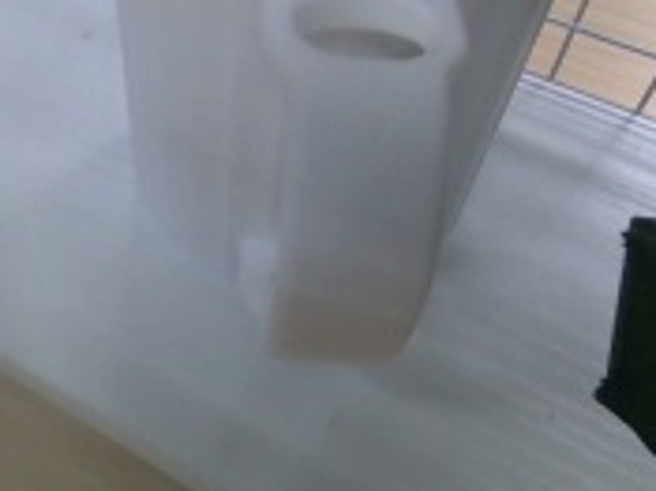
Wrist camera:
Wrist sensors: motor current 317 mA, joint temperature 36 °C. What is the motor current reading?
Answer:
317 mA
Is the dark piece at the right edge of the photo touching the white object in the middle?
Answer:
No, there is a clear gap between them in the photo.
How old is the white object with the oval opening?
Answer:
Can't tell from the photo.
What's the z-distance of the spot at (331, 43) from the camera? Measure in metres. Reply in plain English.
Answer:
Looks like 0.119m.
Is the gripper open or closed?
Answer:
Can't tell; not enough of it shows.
